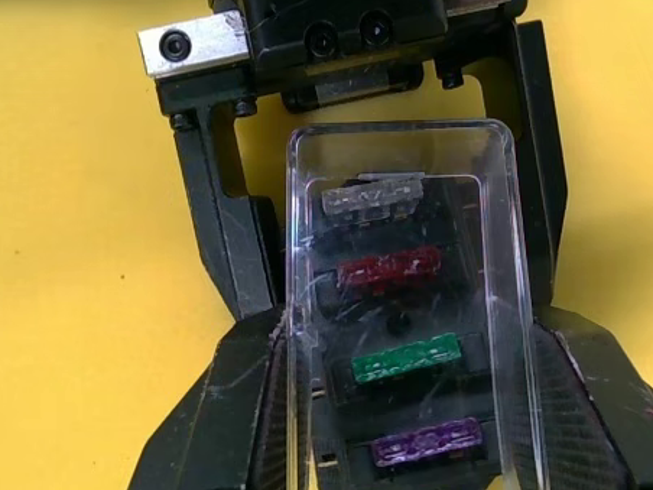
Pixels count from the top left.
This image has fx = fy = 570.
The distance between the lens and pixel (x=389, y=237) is 4.0 in.
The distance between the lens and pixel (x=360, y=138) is 4.0 in.
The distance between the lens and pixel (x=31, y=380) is 5.0 in.
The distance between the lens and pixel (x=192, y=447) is 2.5 in.
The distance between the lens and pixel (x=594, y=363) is 2.8 in.
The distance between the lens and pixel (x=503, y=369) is 3.6 in.
